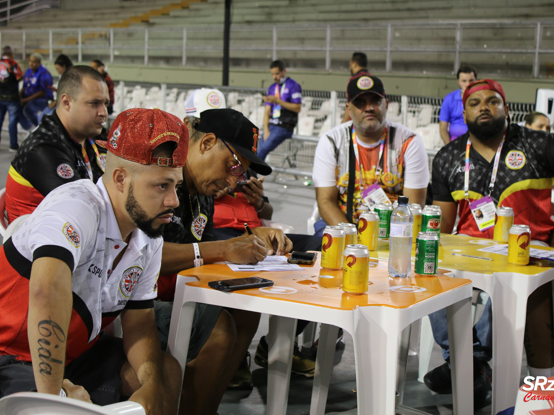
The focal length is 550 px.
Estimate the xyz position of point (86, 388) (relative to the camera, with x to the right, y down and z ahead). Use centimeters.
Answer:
(-58, 55, 168)

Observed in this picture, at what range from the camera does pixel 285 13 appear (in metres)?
14.1

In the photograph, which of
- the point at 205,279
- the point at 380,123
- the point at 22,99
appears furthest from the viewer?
the point at 22,99

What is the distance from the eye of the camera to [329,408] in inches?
96.5

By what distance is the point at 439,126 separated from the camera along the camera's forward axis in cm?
629

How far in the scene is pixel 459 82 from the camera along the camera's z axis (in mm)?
6219

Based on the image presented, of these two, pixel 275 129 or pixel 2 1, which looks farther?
pixel 2 1

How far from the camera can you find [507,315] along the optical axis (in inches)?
84.5

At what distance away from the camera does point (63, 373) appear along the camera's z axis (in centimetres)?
151

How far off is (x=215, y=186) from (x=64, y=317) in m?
1.03

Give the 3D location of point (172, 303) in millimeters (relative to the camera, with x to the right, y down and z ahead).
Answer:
(-441, 404, 2335)

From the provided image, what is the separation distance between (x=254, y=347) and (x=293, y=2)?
1264cm

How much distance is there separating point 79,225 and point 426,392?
1911mm

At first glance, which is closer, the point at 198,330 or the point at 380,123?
the point at 198,330

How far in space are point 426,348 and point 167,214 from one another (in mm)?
1743

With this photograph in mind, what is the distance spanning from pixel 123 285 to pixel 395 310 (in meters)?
0.84

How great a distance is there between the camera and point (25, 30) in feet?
49.7

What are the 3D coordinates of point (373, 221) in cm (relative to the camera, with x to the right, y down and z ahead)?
(42, 6, 240)

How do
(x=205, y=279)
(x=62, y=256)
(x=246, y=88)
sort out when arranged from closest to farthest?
(x=62, y=256) < (x=205, y=279) < (x=246, y=88)

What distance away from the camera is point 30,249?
1489 mm

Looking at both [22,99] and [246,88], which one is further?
[22,99]

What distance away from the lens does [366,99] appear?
3320 mm

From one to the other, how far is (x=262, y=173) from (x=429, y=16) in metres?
10.3
